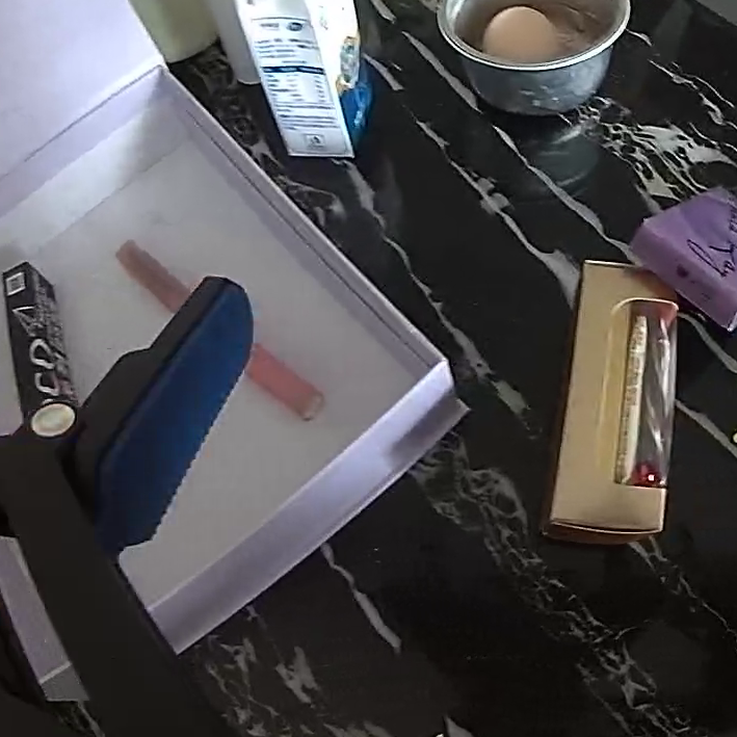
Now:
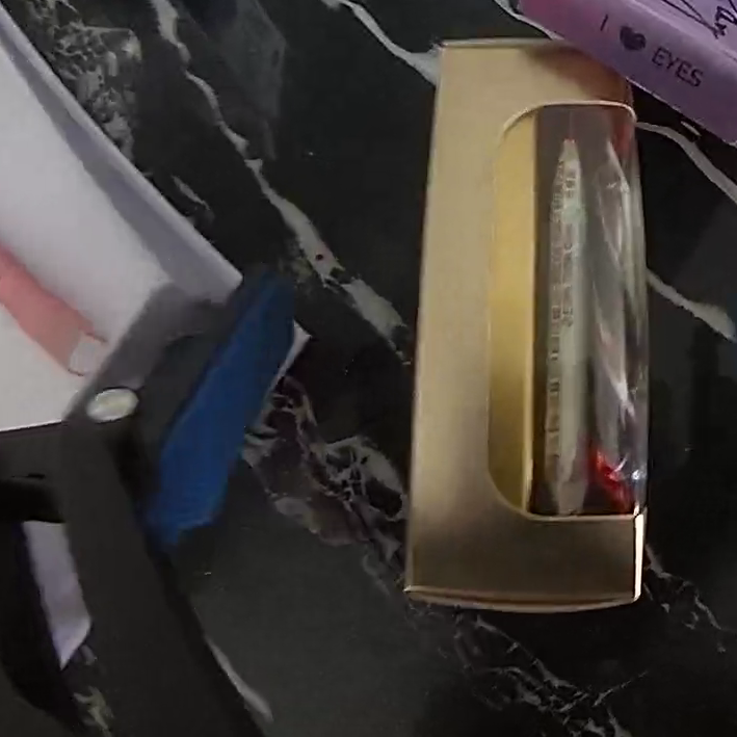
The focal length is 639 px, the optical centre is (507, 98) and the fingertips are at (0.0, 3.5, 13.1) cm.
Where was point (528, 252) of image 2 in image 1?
[621, 368]
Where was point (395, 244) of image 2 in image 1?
[526, 362]
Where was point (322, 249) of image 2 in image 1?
[480, 361]
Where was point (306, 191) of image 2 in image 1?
[470, 326]
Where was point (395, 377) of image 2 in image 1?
[519, 437]
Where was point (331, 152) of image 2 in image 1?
[488, 304]
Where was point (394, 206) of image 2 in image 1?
[526, 340]
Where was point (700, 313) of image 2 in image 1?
[693, 416]
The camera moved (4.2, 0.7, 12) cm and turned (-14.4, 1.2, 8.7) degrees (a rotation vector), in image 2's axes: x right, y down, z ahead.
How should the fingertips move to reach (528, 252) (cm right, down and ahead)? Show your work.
Same point in image 1: (621, 368)
Lens distortion: too large to triangulate
Depth ≈ 10.3 cm
Right of the camera = (x - centre x) × depth / focal length = (528 - 507) × 10.3 / 639 = 0.3 cm
Down from the camera = (y - centre y) × depth / focal length = (252 - 98) × 10.3 / 639 = 2.5 cm
Offset = (right, down, depth) - fingertips = (0.3, 2.5, 10.3) - (0.0, 3.5, 13.1) = (0.3, -1.0, -2.8) cm
Between the fingers? maybe
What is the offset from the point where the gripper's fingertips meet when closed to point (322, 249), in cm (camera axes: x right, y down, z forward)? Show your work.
Same point in image 1: (480, 361)
Lens distortion: large, but it has little effect on this depth
Corrected for the turn = (480, 361) rotated by (14.4, -1.2, -8.7) degrees = (495, 190)
Disparity in x = 495 - 322 = 173 px
Pixels from centre = 495 - 507 = -12 px
Depth = (focal length × move right - pixels from centre × move ahead) / disparity = (639 × 4.2 - (-12) × 12) / 173 = (2683.8 - (-144)) / 173 = 2827.8 / 173 = 16.3 cm
Right of the camera ≈ -5.0 cm
Down from the camera ≈ 4.1 cm
Offset = (right, down, depth) - fingertips = (-5.0, 4.1, 16.3) - (0.0, 3.5, 13.1) = (-5.0, 0.6, 3.2) cm
Between the fingers? no
